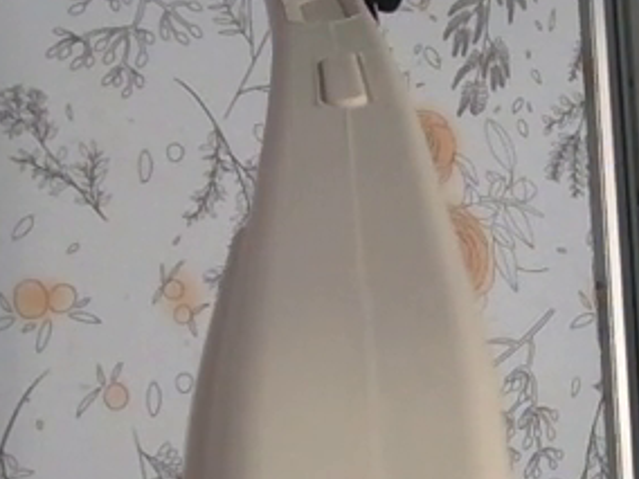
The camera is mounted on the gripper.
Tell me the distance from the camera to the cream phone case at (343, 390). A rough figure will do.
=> ~0.07 metres
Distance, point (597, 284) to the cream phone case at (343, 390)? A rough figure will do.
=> ~0.31 metres
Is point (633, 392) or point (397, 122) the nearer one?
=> Point (397, 122)
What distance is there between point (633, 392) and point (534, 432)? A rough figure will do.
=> ~0.04 metres
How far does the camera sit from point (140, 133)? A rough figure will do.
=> ~0.34 metres
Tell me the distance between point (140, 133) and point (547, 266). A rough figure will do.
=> ~0.15 metres
